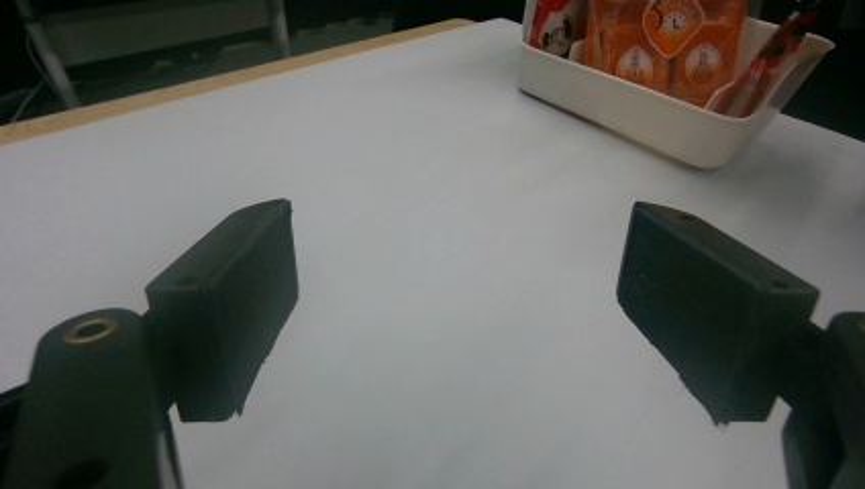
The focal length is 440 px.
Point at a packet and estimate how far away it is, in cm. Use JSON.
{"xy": [662, 43], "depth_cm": 38.7}
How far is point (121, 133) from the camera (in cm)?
35.1
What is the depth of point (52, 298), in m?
0.23
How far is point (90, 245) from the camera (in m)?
0.26
